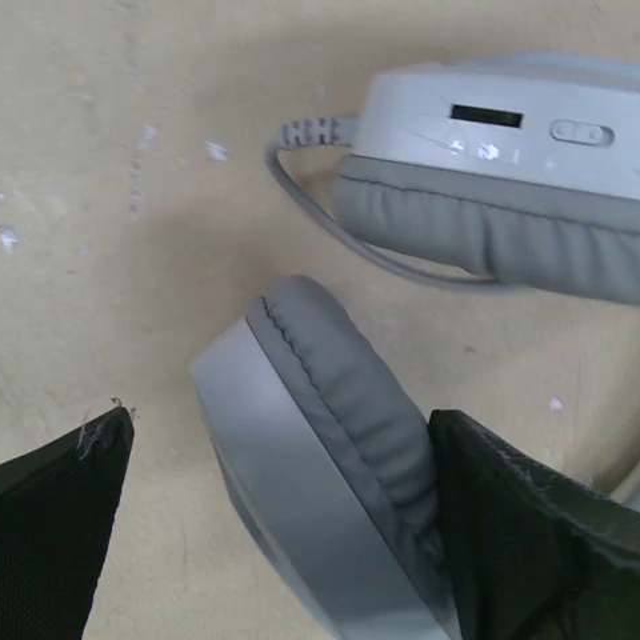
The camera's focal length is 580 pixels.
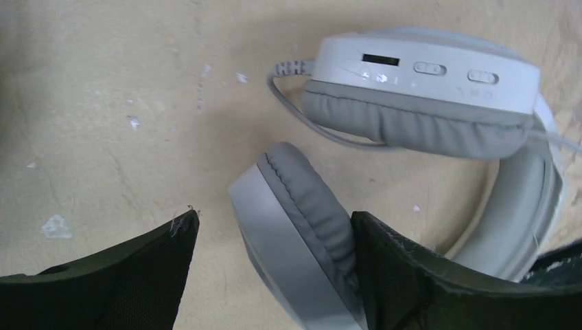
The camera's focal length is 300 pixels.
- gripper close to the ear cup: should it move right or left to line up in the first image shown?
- right
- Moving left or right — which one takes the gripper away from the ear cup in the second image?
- left
